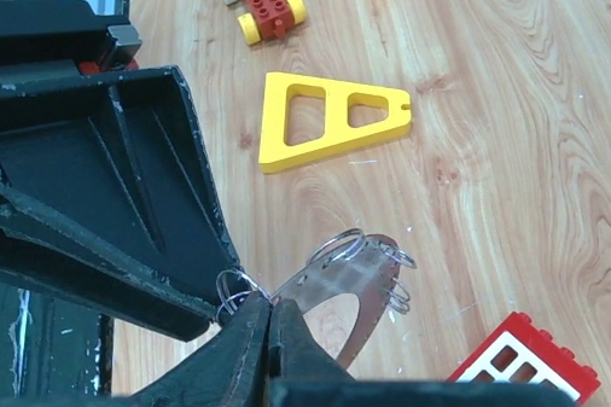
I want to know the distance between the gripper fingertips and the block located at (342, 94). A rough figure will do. 33 centimeters
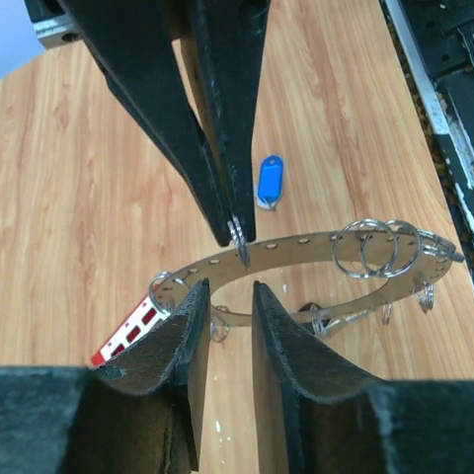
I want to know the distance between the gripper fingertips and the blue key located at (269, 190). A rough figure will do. 25 centimeters
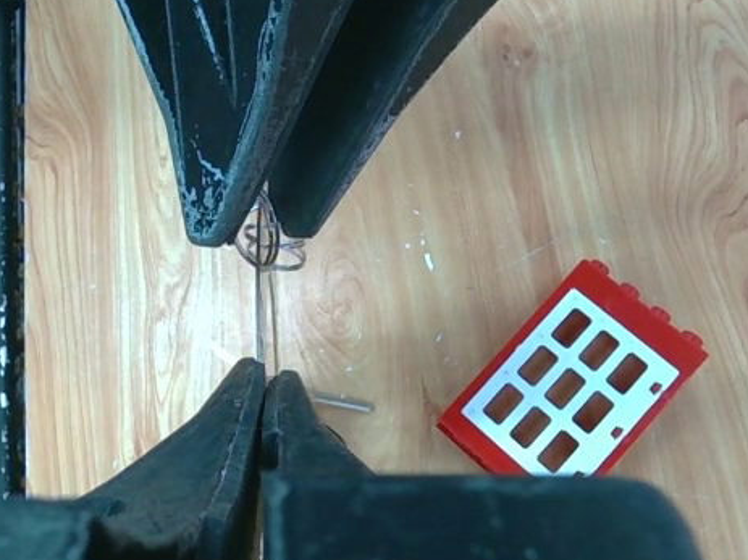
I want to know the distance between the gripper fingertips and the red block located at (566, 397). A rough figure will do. 18 centimeters
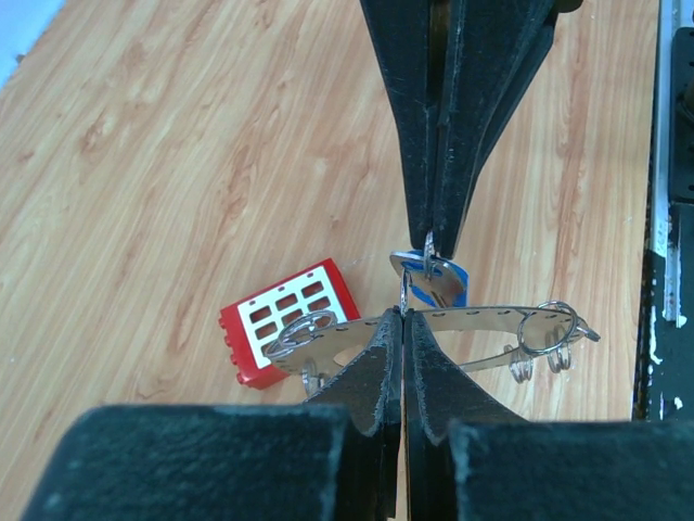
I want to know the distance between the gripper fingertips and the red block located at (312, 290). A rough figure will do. 22 centimeters
